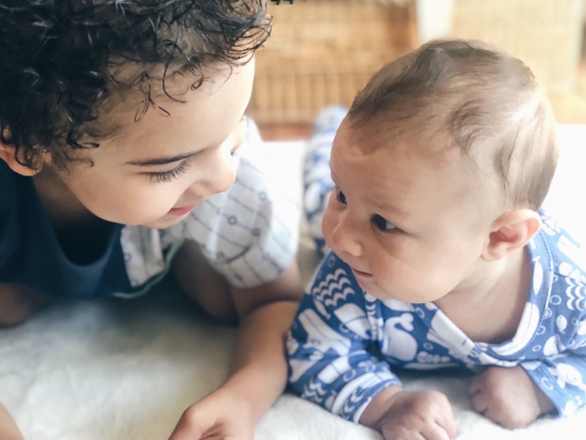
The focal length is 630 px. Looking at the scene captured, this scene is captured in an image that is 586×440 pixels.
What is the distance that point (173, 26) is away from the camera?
44 centimetres

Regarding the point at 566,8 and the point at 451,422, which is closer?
the point at 451,422

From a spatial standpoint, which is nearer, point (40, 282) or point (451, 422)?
point (451, 422)

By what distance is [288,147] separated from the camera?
1.15 metres

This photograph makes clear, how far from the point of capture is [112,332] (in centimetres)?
78

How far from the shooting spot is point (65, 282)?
2.31 feet

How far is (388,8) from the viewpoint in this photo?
1.66 metres

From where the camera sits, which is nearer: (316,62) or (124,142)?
(124,142)

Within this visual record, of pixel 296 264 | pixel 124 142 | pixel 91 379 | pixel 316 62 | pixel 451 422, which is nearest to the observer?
pixel 124 142

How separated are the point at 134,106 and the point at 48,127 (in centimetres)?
7

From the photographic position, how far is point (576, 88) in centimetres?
173

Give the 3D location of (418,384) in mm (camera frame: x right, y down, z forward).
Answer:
(132, 172, 663)

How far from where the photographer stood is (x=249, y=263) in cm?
73

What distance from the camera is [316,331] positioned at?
65 centimetres

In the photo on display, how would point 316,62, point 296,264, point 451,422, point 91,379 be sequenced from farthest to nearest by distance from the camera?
1. point 316,62
2. point 296,264
3. point 91,379
4. point 451,422

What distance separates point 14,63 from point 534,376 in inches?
20.7

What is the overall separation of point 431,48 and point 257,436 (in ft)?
1.27

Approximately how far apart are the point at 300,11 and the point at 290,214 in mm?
1079

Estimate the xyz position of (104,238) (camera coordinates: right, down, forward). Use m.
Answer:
(-0.21, 0.02, 0.71)

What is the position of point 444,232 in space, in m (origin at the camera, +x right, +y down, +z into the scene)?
(0.12, 0.01, 0.51)

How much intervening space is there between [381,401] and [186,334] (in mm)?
268

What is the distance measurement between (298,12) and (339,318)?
3.99 feet

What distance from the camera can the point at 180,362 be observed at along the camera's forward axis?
2.35ft
